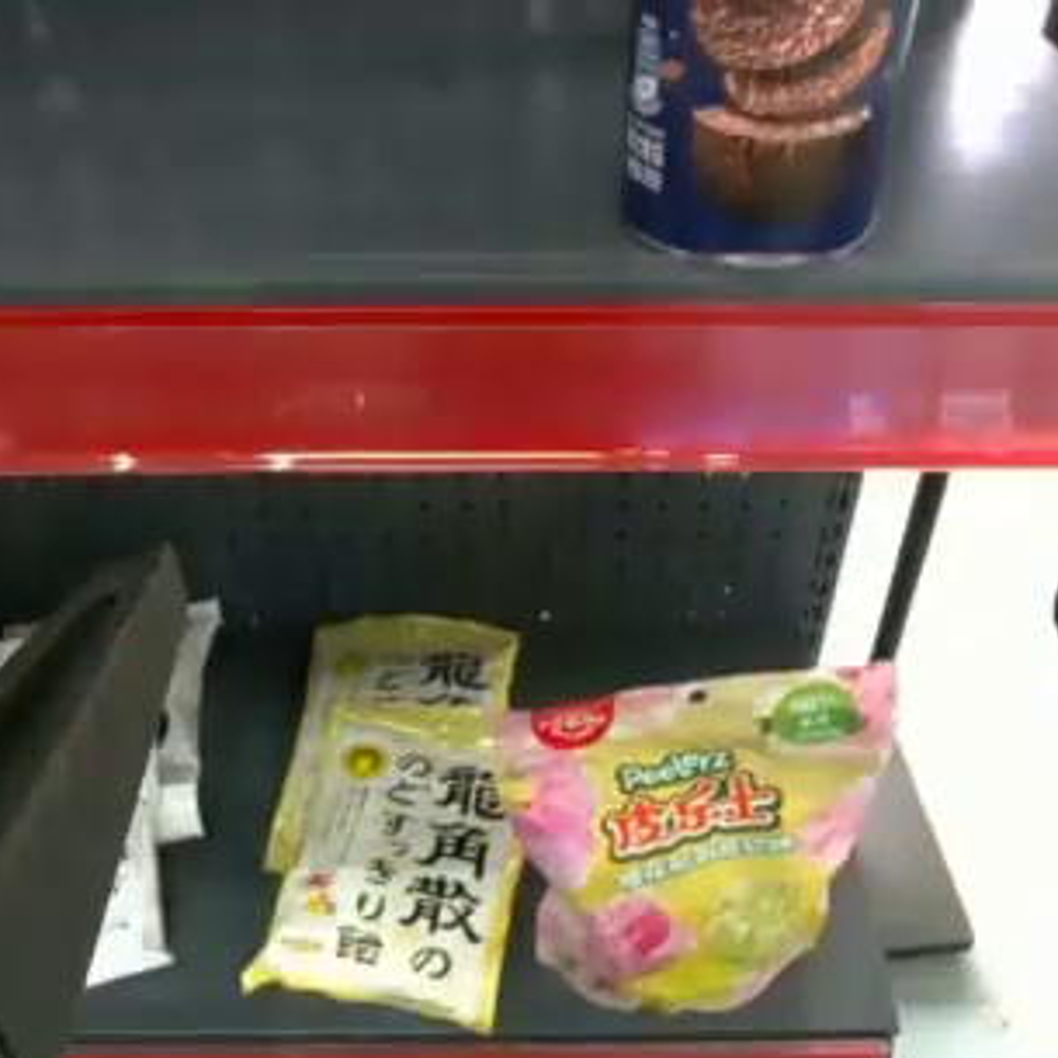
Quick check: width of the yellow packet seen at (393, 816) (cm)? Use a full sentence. The yellow packet seen at (393, 816) measures 11.9 centimeters across.
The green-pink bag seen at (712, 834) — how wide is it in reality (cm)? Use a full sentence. The green-pink bag seen at (712, 834) is roughly 15.6 centimeters across.
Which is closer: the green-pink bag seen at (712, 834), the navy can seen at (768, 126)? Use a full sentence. Of the green-pink bag seen at (712, 834) and the navy can seen at (768, 126), nearest the camera position is the navy can.
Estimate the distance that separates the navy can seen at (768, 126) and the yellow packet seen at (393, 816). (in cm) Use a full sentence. From the navy can seen at (768, 126) to the yellow packet seen at (393, 816) it is 47.5 centimeters.
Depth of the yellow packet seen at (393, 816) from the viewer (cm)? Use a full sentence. The camera is separated from the yellow packet seen at (393, 816) by 65.4 centimeters.
